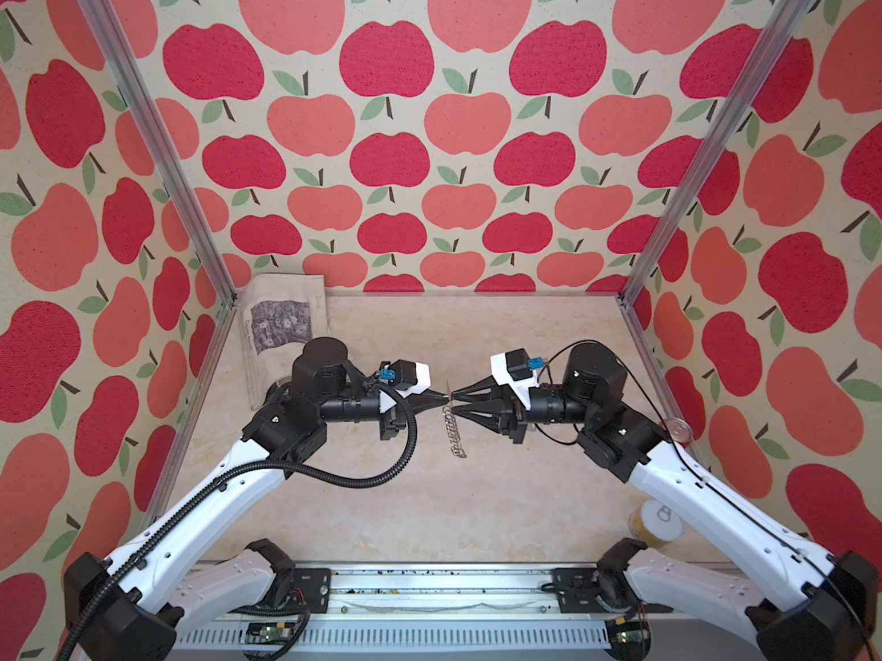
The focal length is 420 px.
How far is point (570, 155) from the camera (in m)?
0.97
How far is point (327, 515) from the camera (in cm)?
84.5
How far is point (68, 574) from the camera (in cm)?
39.9
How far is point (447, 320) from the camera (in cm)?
118.7
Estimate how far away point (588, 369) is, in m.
0.52
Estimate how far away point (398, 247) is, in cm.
116.4
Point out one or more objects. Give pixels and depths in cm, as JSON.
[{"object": "front aluminium base rail", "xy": [341, 613], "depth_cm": 73.4}]
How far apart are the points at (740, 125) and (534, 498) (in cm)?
87.6
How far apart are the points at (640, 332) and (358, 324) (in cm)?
81.1
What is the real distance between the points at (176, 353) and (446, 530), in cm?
75.3
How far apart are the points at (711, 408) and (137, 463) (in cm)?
123.7
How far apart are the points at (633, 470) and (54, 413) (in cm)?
84.3
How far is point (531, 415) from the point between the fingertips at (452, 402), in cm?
11.4
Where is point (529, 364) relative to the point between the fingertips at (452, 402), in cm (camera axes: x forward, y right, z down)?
-9.1, 8.8, -6.3
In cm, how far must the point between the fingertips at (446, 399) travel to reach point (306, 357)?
22.5
